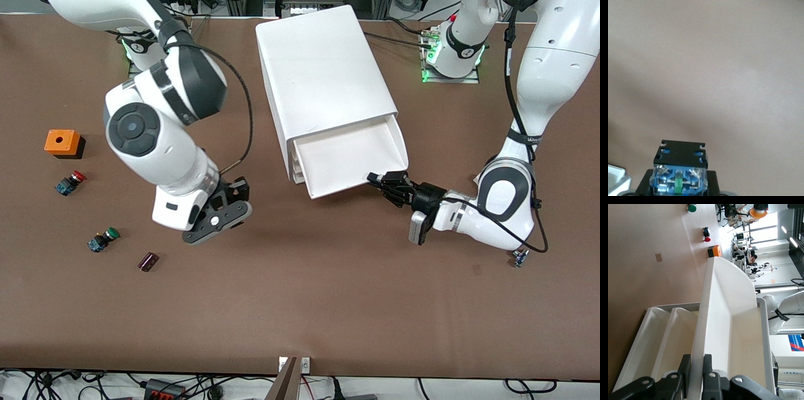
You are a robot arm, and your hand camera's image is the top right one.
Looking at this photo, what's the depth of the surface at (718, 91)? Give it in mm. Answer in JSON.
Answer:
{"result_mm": 439}
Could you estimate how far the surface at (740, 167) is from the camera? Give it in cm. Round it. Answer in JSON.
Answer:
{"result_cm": 43}
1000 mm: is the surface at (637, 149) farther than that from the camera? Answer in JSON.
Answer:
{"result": false}
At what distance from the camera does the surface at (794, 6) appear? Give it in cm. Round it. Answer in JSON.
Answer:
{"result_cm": 43}
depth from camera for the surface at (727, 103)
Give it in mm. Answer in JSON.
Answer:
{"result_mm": 437}
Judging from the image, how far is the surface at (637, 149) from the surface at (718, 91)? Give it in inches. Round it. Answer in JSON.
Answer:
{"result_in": 9}
